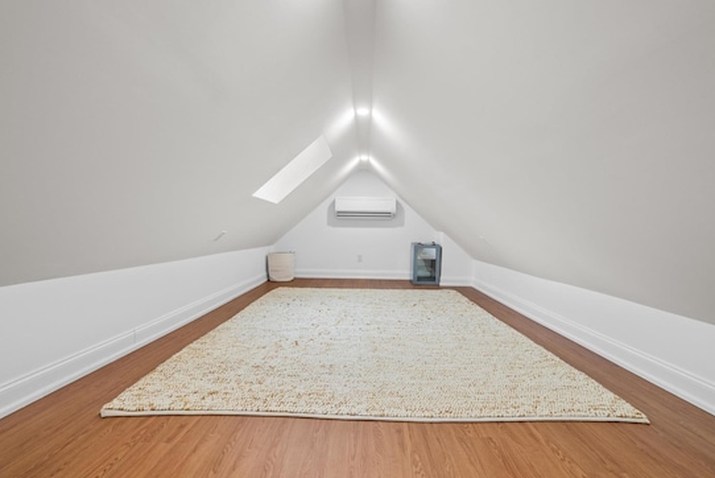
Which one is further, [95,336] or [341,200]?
[341,200]

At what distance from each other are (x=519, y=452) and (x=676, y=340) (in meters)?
1.42

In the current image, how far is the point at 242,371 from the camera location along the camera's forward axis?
6.40 feet

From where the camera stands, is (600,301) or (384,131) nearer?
(600,301)

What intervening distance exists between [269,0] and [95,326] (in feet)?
7.62

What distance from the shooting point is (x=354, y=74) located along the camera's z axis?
2224 millimetres

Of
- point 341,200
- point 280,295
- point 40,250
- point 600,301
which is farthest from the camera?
point 341,200

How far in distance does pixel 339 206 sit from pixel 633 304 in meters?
4.25

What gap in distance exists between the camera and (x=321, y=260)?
5670 millimetres

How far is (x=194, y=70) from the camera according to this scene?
3.92ft

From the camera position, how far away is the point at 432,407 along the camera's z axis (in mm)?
1586

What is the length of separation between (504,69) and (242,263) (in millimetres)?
4177

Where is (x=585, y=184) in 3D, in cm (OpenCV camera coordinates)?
(109, -26, 137)

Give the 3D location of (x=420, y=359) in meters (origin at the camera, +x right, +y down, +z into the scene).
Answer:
(0.48, 0.92, 2.19)

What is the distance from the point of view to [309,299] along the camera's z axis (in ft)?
13.3

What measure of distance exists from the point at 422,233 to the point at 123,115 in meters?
4.97

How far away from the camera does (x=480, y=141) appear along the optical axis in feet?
5.85

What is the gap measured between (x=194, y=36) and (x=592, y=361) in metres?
3.16

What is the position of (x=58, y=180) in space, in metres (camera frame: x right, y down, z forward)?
(-1.19, -0.23, 1.18)

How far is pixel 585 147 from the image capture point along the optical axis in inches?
47.0

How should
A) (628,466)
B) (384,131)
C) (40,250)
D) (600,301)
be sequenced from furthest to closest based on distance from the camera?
(384,131), (600,301), (40,250), (628,466)

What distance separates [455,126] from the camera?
1847mm
